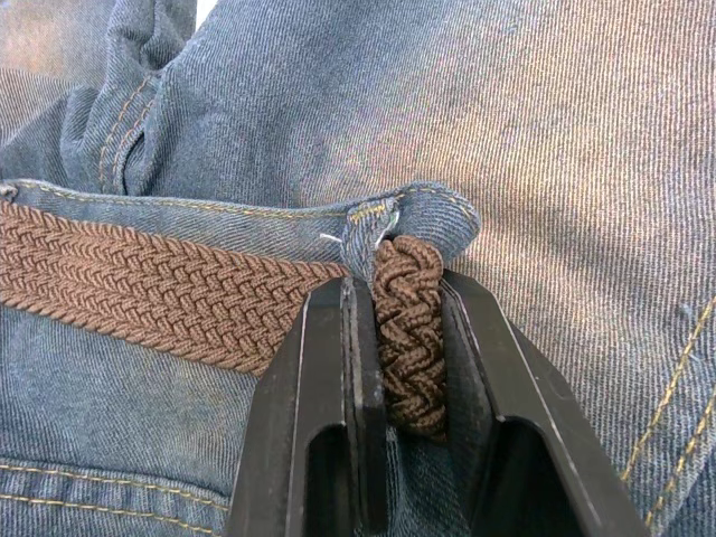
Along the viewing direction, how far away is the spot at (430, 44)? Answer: about 0.125 m
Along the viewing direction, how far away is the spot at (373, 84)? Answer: about 0.126 m
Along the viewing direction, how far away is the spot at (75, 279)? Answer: about 0.110 m
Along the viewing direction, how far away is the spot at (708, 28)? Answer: about 0.104 m
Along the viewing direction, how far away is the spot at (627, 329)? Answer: about 0.086 m
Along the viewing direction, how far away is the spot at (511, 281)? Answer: about 0.094 m
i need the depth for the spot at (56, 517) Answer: about 0.098 m
